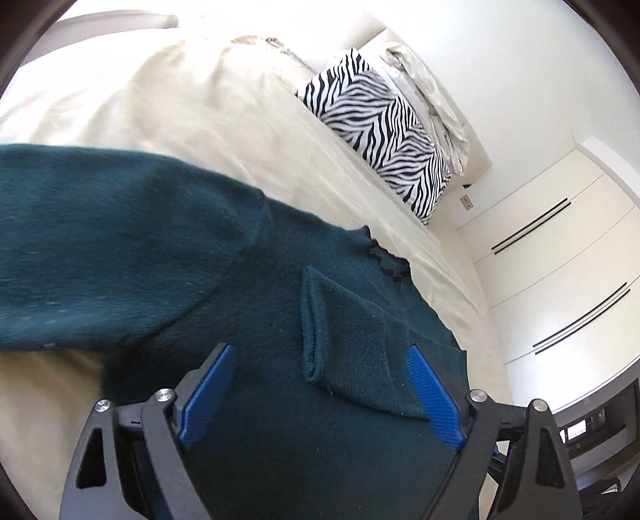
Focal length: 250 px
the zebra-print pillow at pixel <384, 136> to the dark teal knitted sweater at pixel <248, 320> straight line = 68.3 cm
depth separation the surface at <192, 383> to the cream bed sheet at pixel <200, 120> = 13.2 cm
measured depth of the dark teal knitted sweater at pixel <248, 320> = 14.7 cm
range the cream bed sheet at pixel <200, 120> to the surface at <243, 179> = 9.8 cm
